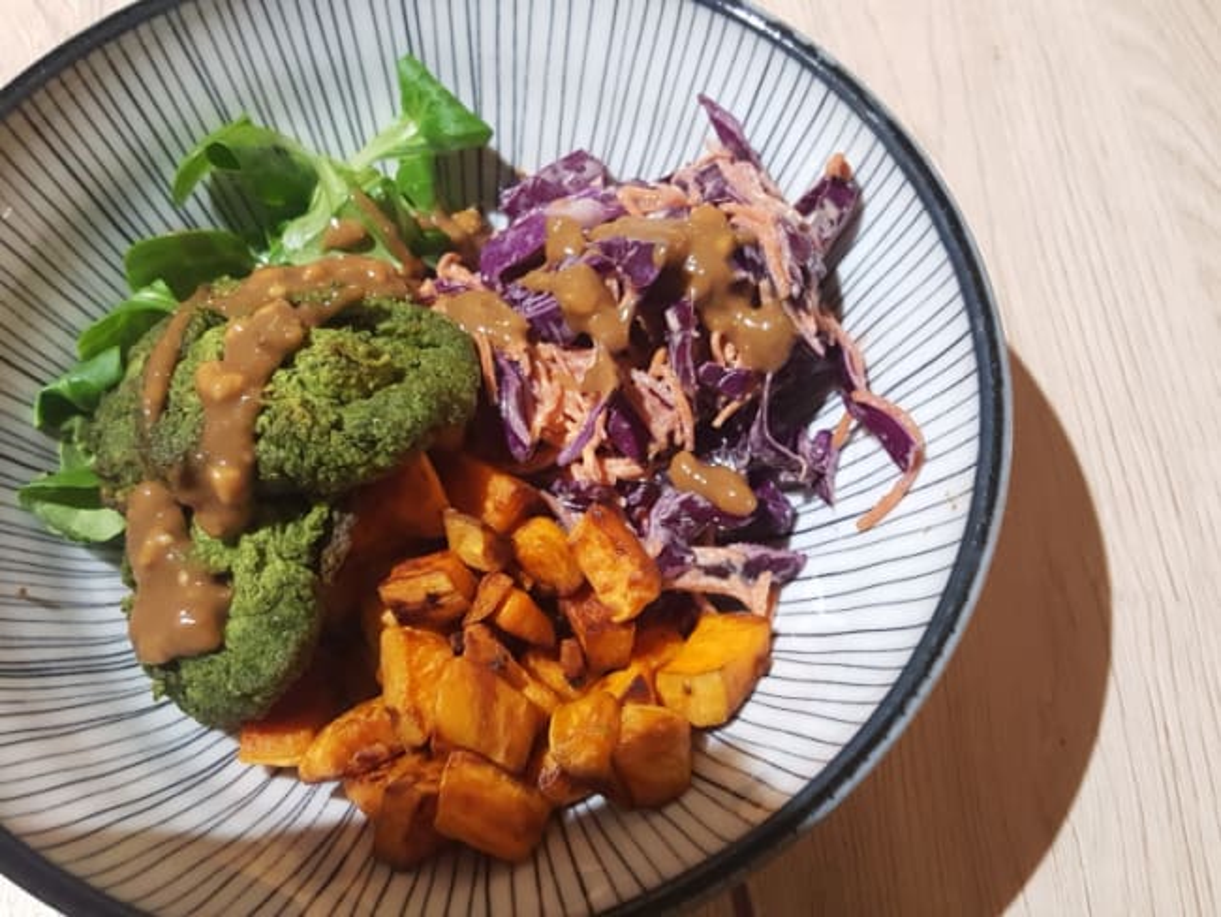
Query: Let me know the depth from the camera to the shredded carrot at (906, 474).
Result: 28.9 cm
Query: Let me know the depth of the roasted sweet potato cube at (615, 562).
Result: 29.0 cm
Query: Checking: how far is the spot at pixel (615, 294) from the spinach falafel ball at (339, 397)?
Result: 6.2 cm
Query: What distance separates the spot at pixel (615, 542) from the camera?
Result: 29.2 cm
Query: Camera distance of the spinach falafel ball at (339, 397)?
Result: 28.2 cm
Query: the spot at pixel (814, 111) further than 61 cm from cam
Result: no
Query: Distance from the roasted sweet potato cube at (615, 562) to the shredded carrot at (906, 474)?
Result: 5.8 cm
